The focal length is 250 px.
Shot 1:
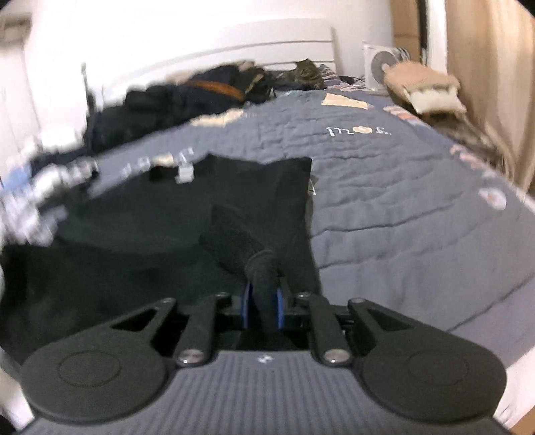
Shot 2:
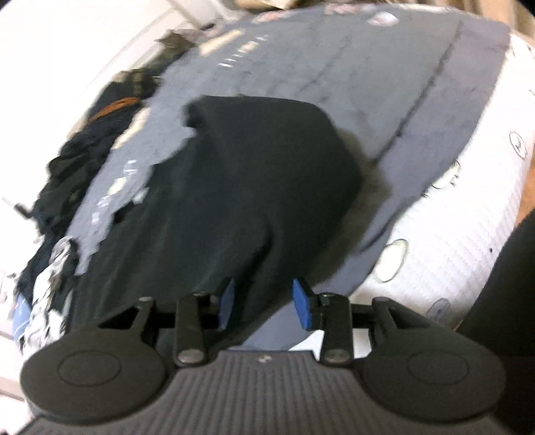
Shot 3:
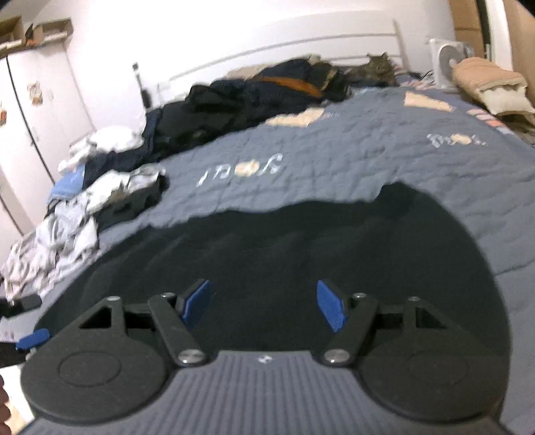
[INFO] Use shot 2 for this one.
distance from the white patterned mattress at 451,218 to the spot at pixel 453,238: 19 millimeters.
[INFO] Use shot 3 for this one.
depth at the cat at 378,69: 991 millimeters.
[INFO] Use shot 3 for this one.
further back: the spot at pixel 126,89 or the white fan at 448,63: The spot at pixel 126,89.
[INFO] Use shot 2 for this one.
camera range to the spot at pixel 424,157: 209 millimeters.
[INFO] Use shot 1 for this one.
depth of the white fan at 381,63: 1282 millimeters.
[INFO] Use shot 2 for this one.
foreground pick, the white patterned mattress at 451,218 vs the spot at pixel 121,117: The white patterned mattress at 451,218.
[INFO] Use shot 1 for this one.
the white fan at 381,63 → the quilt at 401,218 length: 1573 millimeters.
